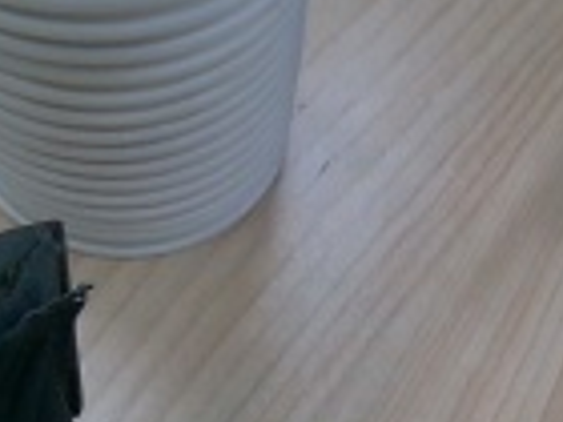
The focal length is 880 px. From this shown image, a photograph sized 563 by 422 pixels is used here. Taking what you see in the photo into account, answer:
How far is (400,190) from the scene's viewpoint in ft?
0.666

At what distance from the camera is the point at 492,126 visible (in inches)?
8.43

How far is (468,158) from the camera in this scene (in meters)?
0.209

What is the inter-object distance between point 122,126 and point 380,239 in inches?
2.73

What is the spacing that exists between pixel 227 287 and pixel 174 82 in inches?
2.28

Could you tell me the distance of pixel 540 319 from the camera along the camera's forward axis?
18.9cm

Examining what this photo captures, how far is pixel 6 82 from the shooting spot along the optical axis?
0.145m

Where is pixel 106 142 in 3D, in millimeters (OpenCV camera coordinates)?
(-30, -12, 155)

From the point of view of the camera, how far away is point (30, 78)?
5.59 inches

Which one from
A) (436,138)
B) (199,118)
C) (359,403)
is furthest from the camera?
(436,138)

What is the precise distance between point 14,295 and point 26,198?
0.097m

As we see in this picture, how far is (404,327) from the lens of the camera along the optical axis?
0.610ft

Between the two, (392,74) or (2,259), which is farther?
(392,74)

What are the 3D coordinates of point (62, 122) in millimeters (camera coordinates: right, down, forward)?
(-36, -15, 150)

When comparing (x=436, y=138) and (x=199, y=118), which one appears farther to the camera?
(x=436, y=138)

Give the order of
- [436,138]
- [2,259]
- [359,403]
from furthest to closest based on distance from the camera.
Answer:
[436,138]
[359,403]
[2,259]

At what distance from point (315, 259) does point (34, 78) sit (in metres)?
0.076

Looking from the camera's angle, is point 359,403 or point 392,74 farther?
point 392,74

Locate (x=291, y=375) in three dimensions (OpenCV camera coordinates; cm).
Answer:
(0.2, 3.4, 17.9)

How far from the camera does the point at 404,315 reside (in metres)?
0.187

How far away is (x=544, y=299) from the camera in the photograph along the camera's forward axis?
191 millimetres

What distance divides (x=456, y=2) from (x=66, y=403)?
0.566 feet

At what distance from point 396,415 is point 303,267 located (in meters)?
0.038
